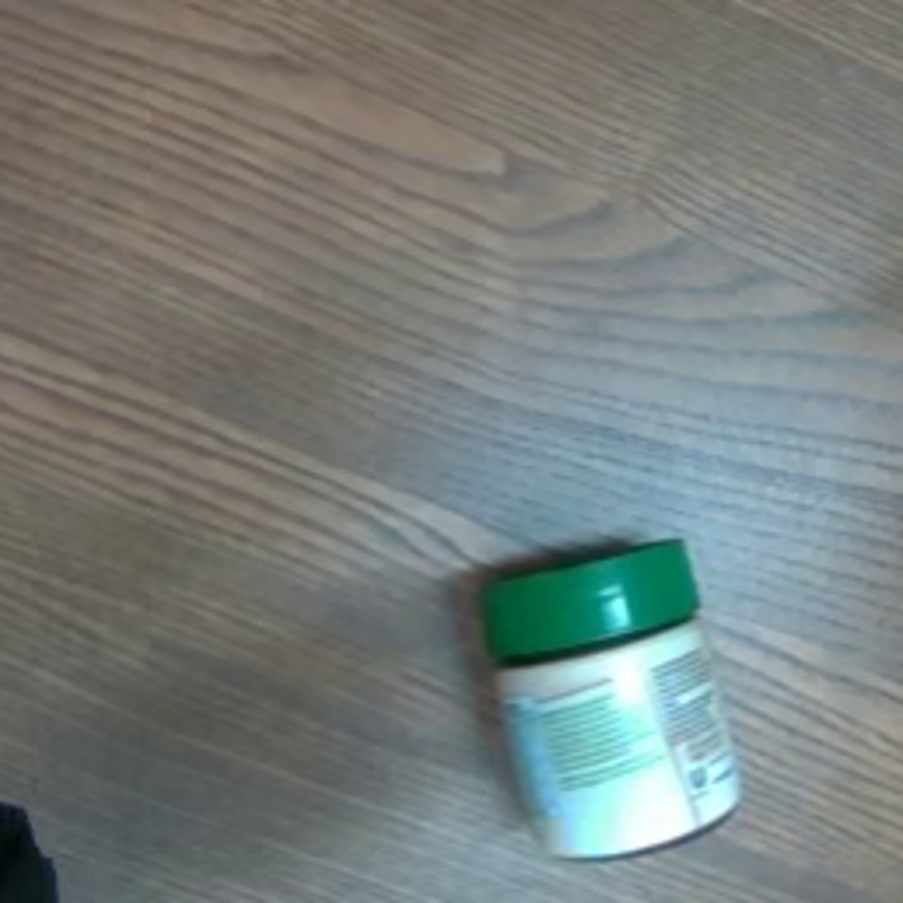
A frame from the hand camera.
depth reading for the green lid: 12.9 inches
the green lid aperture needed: 0.9 inches
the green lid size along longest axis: 2.5 inches
